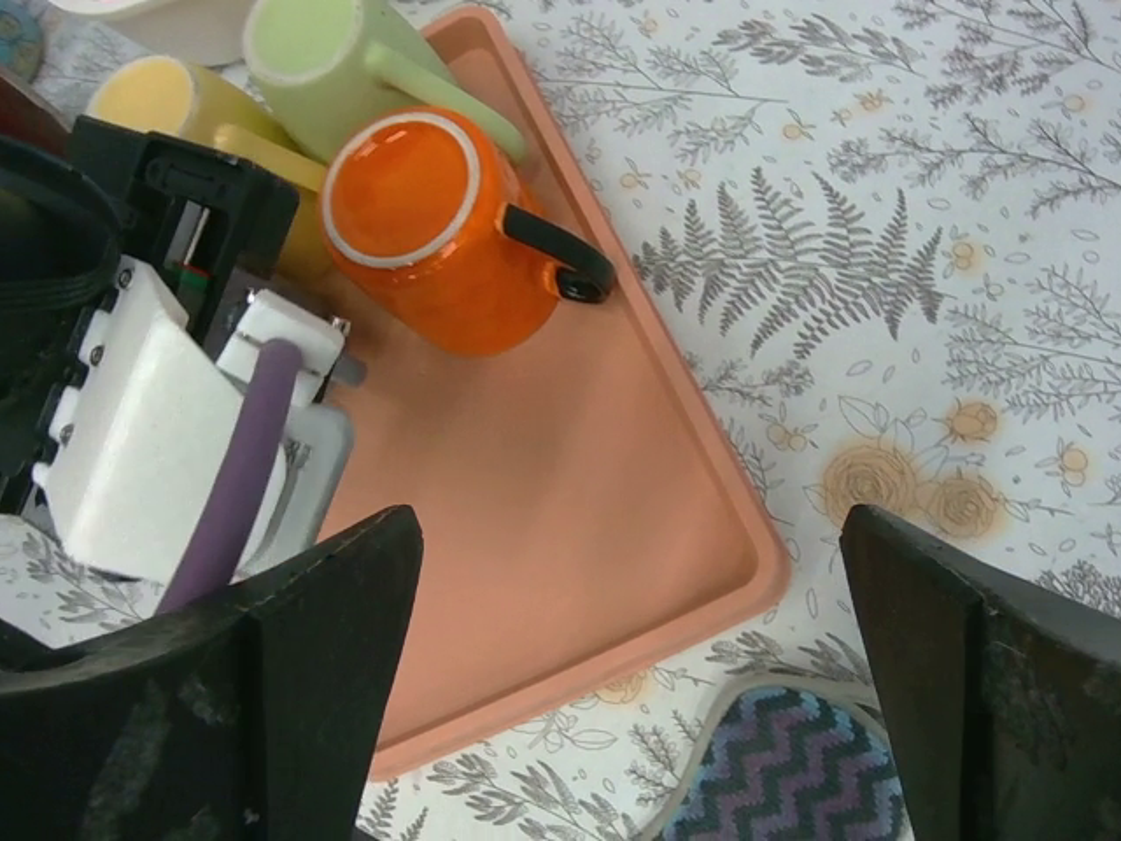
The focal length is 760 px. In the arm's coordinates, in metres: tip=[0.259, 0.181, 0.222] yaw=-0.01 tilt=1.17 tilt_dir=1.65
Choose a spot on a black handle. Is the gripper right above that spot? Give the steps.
Black handle: at (587, 275)
Spot straight below the gripper: (723, 588)
Error right in the picture ≈ -0.049 m
Error up in the picture ≈ 0.132 m
Picture right, in the arm's axes = (cos(yaw), sin(yaw)) = (cos(-0.01), sin(-0.01)) = (1.000, -0.010)
Picture up, in the arm's axes = (-sin(yaw), cos(yaw)) = (0.010, 1.000)
Move = error right × picture right + error up × picture up = -0.049 × (1.000, -0.010) + 0.132 × (0.010, 1.000) = (-0.048, 0.132) m
Goal = tip + move = (0.259, 0.181) + (-0.048, 0.132) = (0.211, 0.313) m
Distance to move = √((-0.048)² + 0.132²) = 0.140 m
Lined up (within 0.02 m)? 0.140 ≥ 0.02, so no
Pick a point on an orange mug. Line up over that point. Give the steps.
Orange mug: at (444, 244)
Spot straight below the gripper: (723, 588)
Error right in the picture ≈ -0.095 m
Error up in the picture ≈ 0.128 m
Picture right, in the arm's axes = (cos(yaw), sin(yaw)) = (cos(-0.01), sin(-0.01)) = (1.000, -0.010)
Picture up, in the arm's axes = (-sin(yaw), cos(yaw)) = (0.010, 1.000)
Move = error right × picture right + error up × picture up = -0.095 × (1.000, -0.010) + 0.128 × (0.010, 1.000) = (-0.094, 0.129) m
Goal = tip + move = (0.259, 0.181) + (-0.094, 0.129) = (0.165, 0.310) m
Distance to move = √((-0.094)² + 0.129²) = 0.160 m
Lined up to begin with (within 0.02 m)? 0.160 ≥ 0.02, so no
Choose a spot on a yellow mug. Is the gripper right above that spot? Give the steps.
Yellow mug: at (170, 97)
Spot straight below the gripper: (723, 588)
Error right in the picture ≈ -0.213 m
Error up in the picture ≈ 0.200 m
Picture right, in the arm's axes = (cos(yaw), sin(yaw)) = (cos(-0.01), sin(-0.01)) = (1.000, -0.010)
Picture up, in the arm's axes = (-sin(yaw), cos(yaw)) = (0.010, 1.000)
Move = error right × picture right + error up × picture up = -0.213 × (1.000, -0.010) + 0.200 × (0.010, 1.000) = (-0.211, 0.202) m
Goal = tip + move = (0.259, 0.181) + (-0.211, 0.202) = (0.048, 0.383) m
Distance to move = √((-0.211)² + 0.202²) = 0.292 m
Lined up (within 0.02 m)? 0.292 ≥ 0.02, so no
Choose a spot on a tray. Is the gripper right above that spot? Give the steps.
Tray: at (552, 451)
Spot straight below the gripper: (723, 588)
Error right in the picture ≈ -0.080 m
Error up in the picture ≈ 0.067 m
Picture right, in the arm's axes = (cos(yaw), sin(yaw)) = (cos(-0.01), sin(-0.01)) = (1.000, -0.010)
Picture up, in the arm's axes = (-sin(yaw), cos(yaw)) = (0.010, 1.000)
Move = error right × picture right + error up × picture up = -0.080 × (1.000, -0.010) + 0.067 × (0.010, 1.000) = (-0.079, 0.068) m
Goal = tip + move = (0.259, 0.181) + (-0.079, 0.068) = (0.180, 0.249) m
Distance to move = √((-0.079)² + 0.068²) = 0.104 m
Lined up (within 0.02 m)? 0.104 ≥ 0.02, so no
